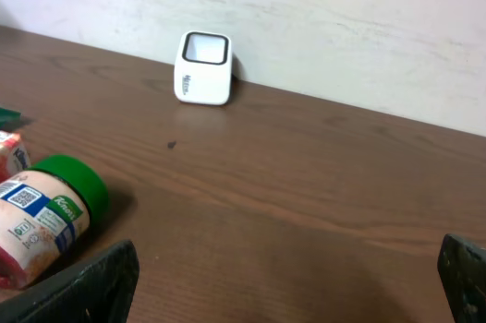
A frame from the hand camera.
<question>does the tool need to go right to center on the jar
A: No B: Yes</question>
<answer>A</answer>
<question>How far do the fingertips need to slide left or right to match up with the barcode @ 6,185?
A: right: 19 cm B: left: 19 cm</question>
<answer>B</answer>
<question>Distance from the jaw tips to the jar along the approach axis?
A: 22 cm B: 11 cm</question>
<answer>B</answer>
